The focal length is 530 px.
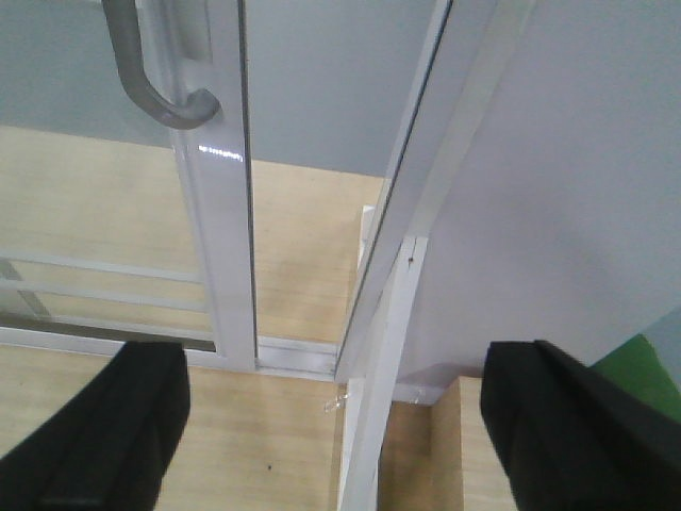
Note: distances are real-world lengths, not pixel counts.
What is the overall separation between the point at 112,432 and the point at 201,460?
40.17 inches

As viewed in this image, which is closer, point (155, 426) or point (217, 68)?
point (155, 426)

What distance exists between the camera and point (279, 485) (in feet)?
3.28

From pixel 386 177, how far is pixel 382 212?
49mm

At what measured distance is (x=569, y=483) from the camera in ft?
0.27

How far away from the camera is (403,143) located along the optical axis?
0.53 m

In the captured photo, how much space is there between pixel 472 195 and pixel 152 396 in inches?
20.85

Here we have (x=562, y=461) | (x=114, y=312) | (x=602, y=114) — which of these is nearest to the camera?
(x=562, y=461)

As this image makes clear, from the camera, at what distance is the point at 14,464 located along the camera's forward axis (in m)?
0.08

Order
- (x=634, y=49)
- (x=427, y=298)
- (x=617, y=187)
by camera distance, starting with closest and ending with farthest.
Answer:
1. (x=634, y=49)
2. (x=617, y=187)
3. (x=427, y=298)

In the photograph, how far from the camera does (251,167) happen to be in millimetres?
593

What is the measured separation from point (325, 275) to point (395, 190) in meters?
0.70

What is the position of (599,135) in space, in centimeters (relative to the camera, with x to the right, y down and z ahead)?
(24.8, -10.0, 51.1)

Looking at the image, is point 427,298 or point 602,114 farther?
point 427,298

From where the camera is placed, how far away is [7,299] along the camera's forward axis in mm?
967

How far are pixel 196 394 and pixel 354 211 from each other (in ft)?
1.96

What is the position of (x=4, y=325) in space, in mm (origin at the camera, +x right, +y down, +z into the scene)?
(-644, 165, 1015)

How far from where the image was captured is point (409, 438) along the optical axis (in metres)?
1.08

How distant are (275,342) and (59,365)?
0.43m

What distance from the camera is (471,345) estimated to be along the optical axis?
35.78 inches

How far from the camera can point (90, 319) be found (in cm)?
102.3

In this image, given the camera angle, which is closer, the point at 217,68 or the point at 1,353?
the point at 217,68

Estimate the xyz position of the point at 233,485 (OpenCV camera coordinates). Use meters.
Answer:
(-0.201, 0.462, 0.991)
